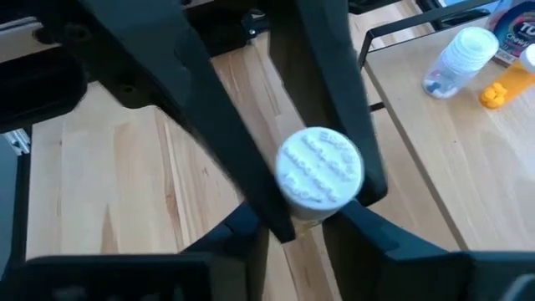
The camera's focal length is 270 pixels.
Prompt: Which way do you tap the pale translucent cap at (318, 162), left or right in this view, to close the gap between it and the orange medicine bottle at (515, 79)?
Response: right

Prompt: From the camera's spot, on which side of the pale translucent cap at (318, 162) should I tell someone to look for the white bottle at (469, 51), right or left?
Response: right

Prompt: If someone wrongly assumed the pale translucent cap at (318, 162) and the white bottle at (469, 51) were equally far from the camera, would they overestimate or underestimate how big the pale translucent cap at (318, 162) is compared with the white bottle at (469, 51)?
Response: overestimate

